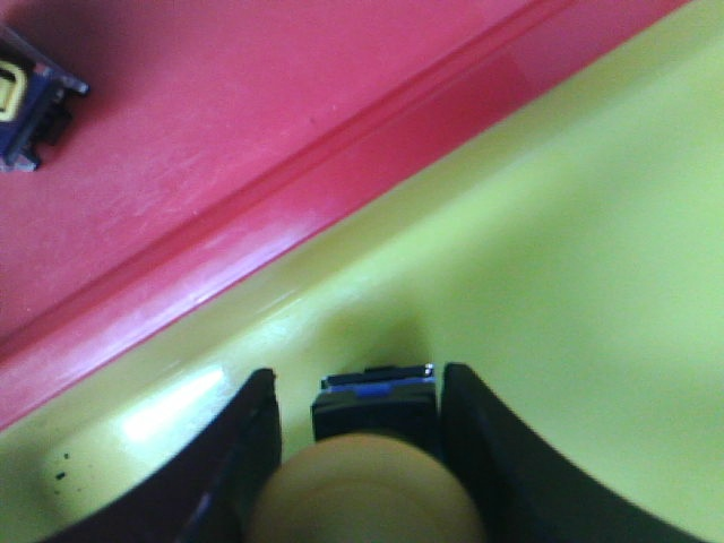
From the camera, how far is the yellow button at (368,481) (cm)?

8.4 cm

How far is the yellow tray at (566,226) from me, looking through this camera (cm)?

15.6 cm

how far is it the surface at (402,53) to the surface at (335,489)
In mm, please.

115 mm

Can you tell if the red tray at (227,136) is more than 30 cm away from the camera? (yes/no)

No

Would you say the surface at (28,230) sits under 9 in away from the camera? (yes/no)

Yes

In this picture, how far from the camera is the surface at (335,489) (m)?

0.084 m

